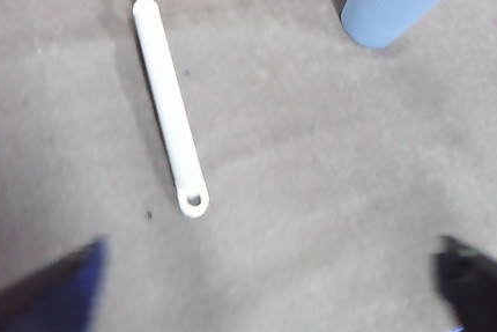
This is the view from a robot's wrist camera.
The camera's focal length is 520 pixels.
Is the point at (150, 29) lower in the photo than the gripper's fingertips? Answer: No.
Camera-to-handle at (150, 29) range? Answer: About 38.8 cm.
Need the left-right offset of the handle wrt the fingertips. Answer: Left 9.1 cm.
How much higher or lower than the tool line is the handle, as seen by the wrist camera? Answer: Up 1.8 cm.
